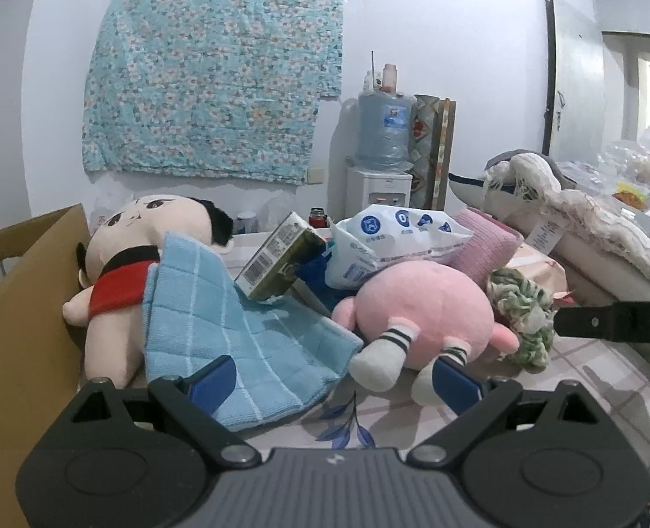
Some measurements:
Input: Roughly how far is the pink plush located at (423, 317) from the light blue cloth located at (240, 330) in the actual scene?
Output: approximately 12.8 cm
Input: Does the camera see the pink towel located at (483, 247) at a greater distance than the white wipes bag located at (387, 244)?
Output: yes
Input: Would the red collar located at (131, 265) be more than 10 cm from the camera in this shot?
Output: yes
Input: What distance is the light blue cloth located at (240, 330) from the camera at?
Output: approximately 22.6 cm
